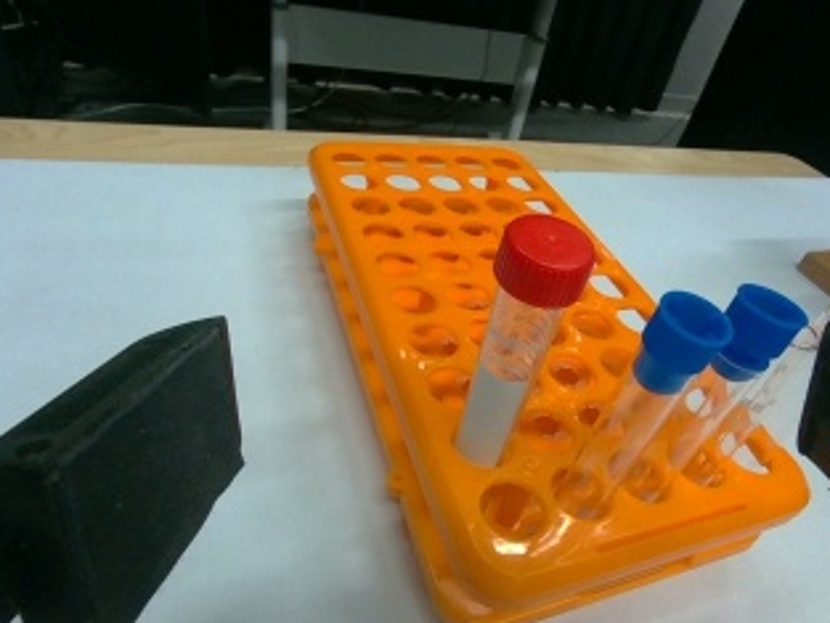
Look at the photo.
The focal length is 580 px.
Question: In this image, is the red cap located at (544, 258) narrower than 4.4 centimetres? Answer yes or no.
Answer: yes

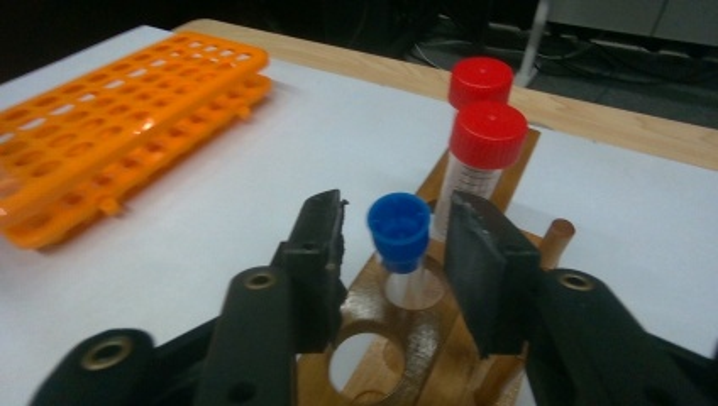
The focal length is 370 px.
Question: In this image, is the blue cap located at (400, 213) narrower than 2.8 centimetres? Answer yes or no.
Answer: yes

